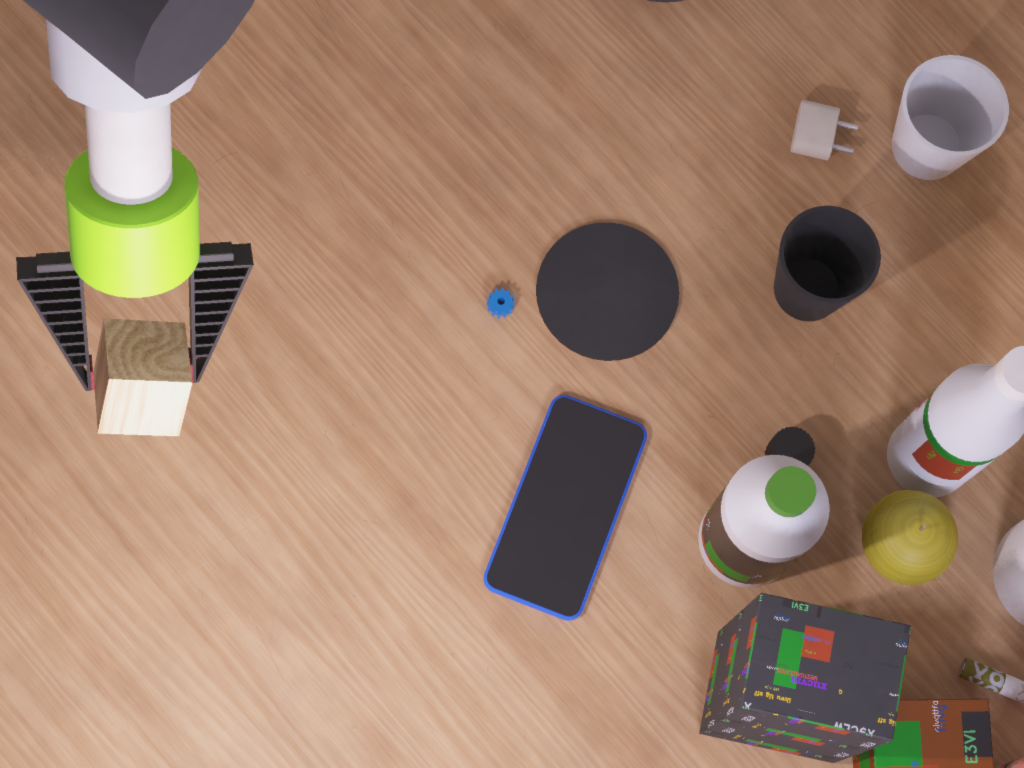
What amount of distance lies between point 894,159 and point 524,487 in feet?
1.221

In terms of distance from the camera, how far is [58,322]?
44.89 inches

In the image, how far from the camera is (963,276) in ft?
4.892

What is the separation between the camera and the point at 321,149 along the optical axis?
1.487 meters

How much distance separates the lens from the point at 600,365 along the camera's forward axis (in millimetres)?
1457

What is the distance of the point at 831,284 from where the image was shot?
1.479 metres

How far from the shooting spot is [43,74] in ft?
4.885

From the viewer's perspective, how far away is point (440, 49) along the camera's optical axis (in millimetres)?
1513

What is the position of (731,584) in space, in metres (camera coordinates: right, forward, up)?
(0.152, 1.422, -0.139)

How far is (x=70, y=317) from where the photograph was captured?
1143 mm

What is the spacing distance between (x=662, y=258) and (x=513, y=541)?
0.770 ft

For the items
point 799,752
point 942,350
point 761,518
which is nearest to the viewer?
point 761,518

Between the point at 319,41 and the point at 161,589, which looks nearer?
the point at 161,589

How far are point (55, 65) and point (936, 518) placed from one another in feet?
2.241

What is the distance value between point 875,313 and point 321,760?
1.655ft

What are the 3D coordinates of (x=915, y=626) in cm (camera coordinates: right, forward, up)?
(27.9, 142.2, -16.8)

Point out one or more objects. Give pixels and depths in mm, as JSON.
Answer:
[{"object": "bottle", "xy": [763, 521], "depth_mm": 1293}, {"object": "phone", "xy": [565, 508], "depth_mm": 1421}]

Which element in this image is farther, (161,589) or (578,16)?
(578,16)
